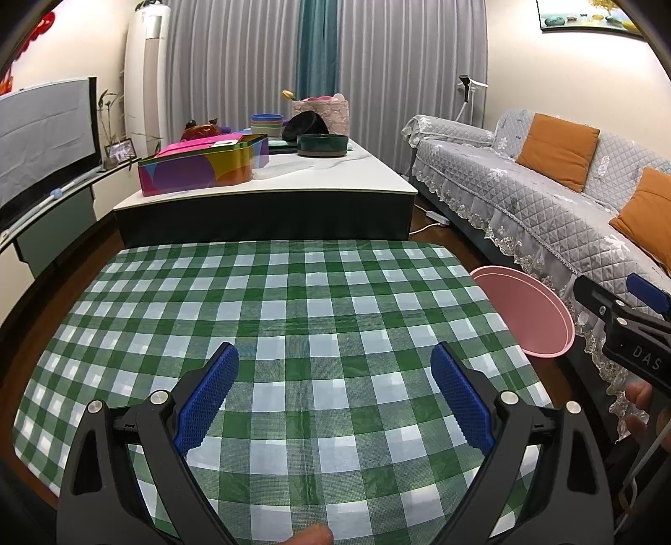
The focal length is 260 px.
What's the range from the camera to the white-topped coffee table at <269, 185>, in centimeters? 41.1 cm
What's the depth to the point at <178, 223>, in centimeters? 40.6 cm
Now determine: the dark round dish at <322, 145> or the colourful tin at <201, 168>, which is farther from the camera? The dark round dish
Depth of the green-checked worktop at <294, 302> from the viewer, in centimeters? 32.7 cm
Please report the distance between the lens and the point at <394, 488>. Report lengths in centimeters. 14.6 cm
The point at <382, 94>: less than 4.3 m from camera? Yes
